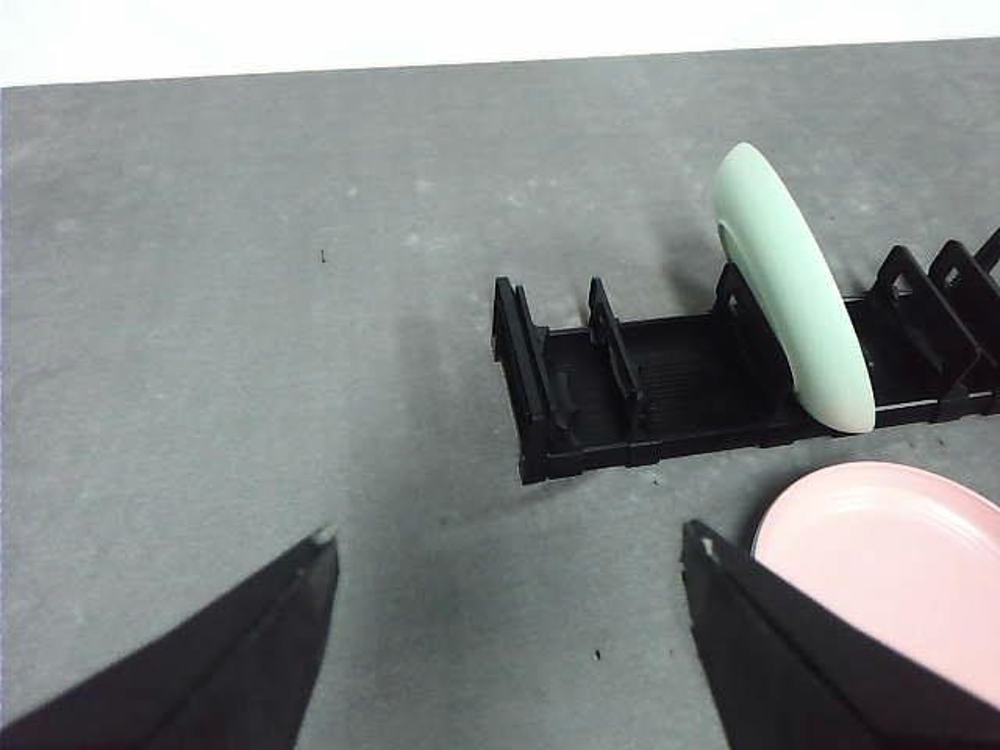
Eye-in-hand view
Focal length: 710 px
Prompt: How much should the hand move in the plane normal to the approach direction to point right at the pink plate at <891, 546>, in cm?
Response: 24.0 right, 18.9 down

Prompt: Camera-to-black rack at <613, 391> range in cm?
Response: 50.8

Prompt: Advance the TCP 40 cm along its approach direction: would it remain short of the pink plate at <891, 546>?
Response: No

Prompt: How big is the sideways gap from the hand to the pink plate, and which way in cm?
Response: 24.0 right

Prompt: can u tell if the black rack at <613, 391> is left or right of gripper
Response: right

